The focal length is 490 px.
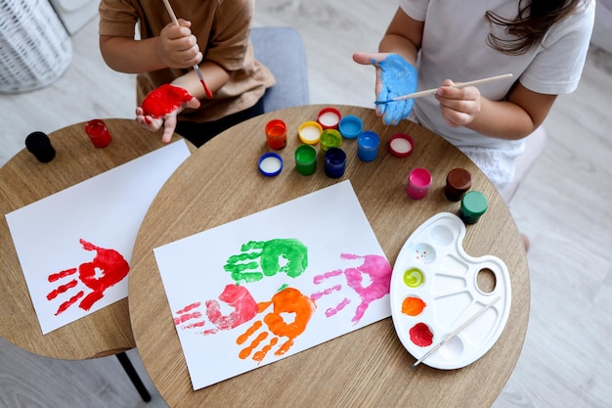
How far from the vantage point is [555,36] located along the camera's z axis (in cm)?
94

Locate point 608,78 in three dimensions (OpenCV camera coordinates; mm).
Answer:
(1203, -498, 1954)

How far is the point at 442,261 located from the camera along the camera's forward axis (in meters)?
0.88

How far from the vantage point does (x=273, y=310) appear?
860 mm

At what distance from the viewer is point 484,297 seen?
0.85 metres

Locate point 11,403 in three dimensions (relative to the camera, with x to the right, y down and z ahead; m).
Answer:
(-0.85, 0.58, 1.42)

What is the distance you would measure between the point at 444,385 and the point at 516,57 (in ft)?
2.20

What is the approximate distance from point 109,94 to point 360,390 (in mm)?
1629

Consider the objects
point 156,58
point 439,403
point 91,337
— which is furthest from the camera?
point 156,58

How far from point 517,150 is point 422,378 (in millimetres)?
691

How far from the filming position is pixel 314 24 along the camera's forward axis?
6.97ft

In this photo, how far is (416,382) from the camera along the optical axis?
80 cm

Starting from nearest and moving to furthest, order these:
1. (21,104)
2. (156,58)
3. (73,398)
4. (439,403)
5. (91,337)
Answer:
(439,403) → (91,337) → (156,58) → (73,398) → (21,104)

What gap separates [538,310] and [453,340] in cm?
87

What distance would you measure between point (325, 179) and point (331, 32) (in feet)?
4.32

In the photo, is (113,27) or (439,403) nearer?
(439,403)

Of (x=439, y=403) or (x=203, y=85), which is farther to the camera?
(x=203, y=85)

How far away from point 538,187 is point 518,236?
95 cm

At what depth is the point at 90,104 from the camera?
1.94 metres

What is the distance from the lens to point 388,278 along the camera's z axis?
2.89 ft

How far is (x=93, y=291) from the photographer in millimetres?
970

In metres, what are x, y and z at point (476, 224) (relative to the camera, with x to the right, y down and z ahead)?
(0.32, 0.04, 0.92)

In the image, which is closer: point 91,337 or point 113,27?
point 91,337
